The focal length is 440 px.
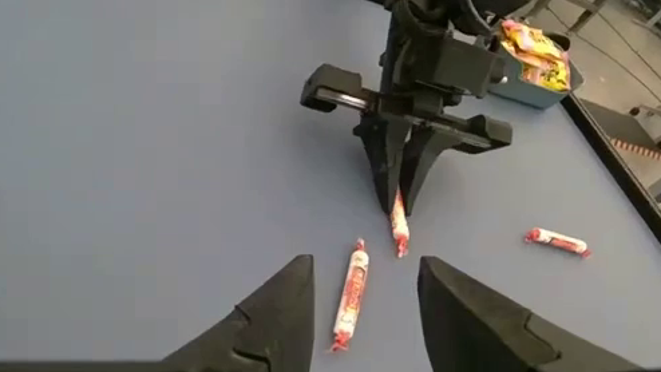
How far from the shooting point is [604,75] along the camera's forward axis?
363.2 cm

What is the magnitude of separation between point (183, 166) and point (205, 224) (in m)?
0.048

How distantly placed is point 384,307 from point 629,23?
5.695 meters

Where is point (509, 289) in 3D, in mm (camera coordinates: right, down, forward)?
(151, 88, 364)

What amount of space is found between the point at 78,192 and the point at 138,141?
56 millimetres

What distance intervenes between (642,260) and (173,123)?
52.0 centimetres

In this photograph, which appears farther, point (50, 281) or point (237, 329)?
point (50, 281)

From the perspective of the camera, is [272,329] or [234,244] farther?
[234,244]

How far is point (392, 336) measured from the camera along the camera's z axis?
0.287 meters

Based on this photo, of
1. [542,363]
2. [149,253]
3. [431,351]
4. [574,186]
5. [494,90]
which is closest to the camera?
[542,363]

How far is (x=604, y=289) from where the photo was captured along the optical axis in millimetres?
424

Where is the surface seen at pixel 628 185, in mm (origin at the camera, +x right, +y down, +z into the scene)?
(400, -1, 579)

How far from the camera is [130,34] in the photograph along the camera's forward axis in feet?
1.176

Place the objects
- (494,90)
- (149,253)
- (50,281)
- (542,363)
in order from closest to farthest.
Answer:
1. (542,363)
2. (50,281)
3. (149,253)
4. (494,90)

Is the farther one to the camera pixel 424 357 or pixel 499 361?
pixel 424 357

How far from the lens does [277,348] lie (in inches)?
2.42

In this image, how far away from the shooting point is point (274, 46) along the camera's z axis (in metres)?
0.436

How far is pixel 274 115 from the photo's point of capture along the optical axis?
0.372m

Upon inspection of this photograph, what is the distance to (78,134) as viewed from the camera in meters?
0.280

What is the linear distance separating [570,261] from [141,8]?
470 mm

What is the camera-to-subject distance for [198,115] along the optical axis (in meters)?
0.335

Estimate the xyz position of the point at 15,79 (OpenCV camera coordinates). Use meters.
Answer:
(-0.208, -0.070, 0.286)

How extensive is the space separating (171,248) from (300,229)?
89 millimetres
